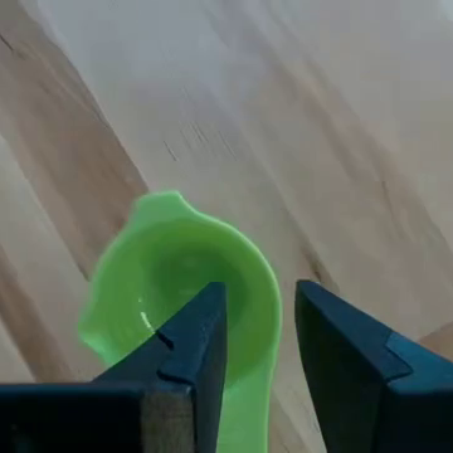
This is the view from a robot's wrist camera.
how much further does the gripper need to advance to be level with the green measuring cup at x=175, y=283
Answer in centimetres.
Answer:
4.5 centimetres
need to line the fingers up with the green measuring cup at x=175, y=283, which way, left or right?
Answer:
left
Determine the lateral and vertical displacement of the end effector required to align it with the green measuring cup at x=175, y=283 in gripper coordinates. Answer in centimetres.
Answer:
left: 3.1 centimetres and down: 2.0 centimetres
